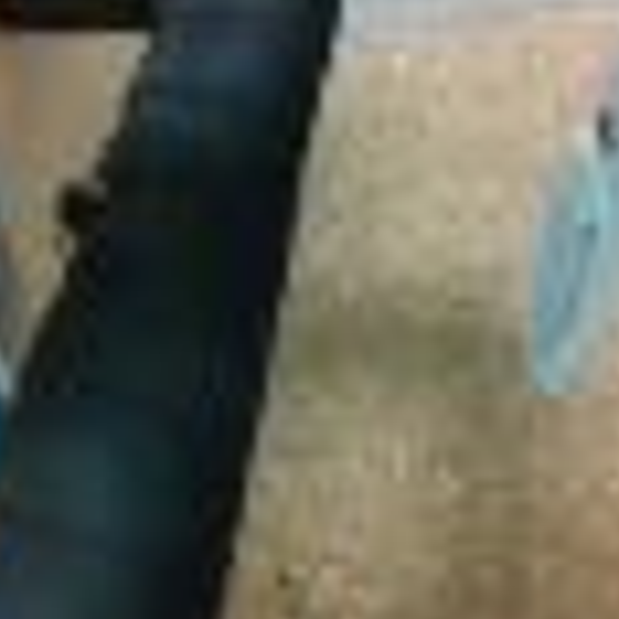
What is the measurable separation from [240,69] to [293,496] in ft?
0.505

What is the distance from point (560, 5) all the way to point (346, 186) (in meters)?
0.098

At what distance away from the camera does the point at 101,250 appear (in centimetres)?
15.3

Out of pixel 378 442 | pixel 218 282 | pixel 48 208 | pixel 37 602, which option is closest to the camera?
pixel 37 602

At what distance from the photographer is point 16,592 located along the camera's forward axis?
4.91 inches

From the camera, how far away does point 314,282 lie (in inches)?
13.45

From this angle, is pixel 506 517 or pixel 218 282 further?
pixel 506 517

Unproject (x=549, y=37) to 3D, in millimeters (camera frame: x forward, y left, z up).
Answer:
(383, -81, 92)

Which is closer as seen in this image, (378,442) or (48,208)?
(48,208)

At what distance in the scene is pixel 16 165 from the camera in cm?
23.5

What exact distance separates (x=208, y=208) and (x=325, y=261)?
189 mm

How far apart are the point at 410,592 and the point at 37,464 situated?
160mm

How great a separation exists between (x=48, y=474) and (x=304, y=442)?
7.01 inches

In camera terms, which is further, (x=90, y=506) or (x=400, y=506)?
(x=400, y=506)

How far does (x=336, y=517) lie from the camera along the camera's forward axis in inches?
11.48

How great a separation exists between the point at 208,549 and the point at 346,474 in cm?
16.6

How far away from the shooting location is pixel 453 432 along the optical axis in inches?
11.80

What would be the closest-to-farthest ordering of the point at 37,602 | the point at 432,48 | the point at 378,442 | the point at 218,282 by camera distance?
the point at 37,602
the point at 218,282
the point at 378,442
the point at 432,48

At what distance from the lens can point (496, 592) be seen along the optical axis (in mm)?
269

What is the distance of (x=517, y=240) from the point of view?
0.336m

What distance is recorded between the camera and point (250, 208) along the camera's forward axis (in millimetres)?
161

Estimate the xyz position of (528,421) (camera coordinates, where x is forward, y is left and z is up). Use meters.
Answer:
(0.297, -0.058, -0.030)

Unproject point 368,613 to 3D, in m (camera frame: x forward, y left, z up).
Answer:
(0.273, -0.014, -0.074)
